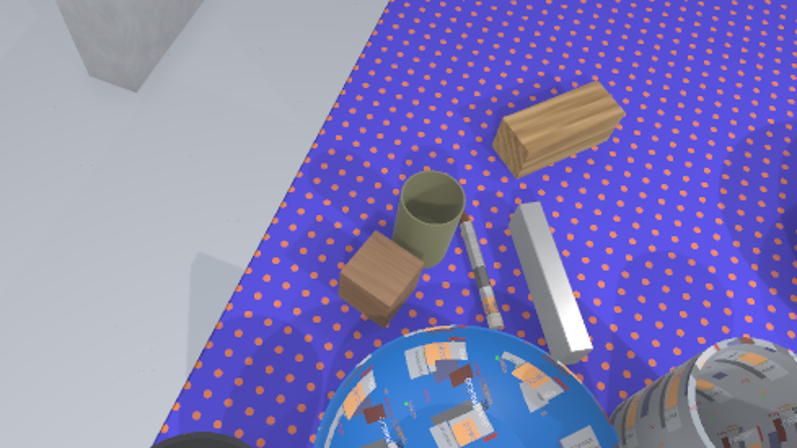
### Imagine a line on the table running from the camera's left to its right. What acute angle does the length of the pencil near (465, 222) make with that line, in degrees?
78 deg

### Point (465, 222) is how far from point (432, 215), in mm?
25mm

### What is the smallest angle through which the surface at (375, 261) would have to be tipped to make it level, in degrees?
0 deg

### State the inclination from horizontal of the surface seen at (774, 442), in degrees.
89 deg

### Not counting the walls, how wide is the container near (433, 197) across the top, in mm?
40mm

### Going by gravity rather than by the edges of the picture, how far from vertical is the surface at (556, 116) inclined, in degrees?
90 deg

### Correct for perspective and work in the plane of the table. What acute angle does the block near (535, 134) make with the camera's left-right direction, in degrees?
29 deg

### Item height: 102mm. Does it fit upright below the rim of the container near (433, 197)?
no

